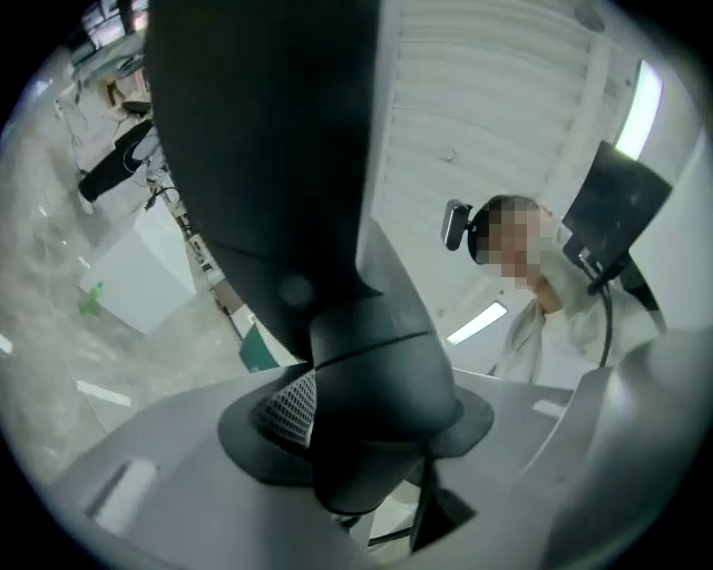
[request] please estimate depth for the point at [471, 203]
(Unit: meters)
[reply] 1.42
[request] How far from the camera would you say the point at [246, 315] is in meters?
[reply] 3.85
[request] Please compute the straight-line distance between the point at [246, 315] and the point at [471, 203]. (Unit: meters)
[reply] 4.94
